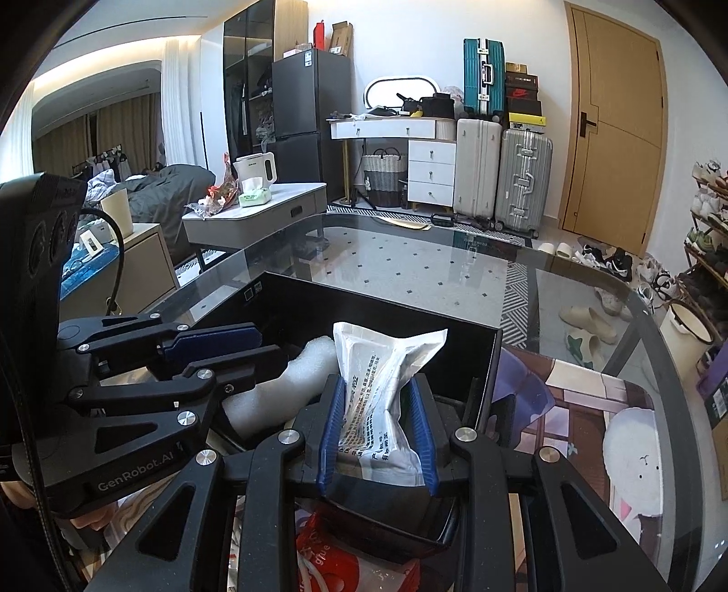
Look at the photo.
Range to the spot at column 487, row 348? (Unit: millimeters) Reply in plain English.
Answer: Measured from the camera, the spot at column 487, row 348 is 151 mm away.
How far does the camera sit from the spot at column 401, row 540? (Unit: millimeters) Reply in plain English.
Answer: The distance from the camera to the spot at column 401, row 540 is 73 mm.
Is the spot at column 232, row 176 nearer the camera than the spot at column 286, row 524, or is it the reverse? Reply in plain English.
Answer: Between the spot at column 232, row 176 and the spot at column 286, row 524, the one closer to the camera is the spot at column 286, row 524.
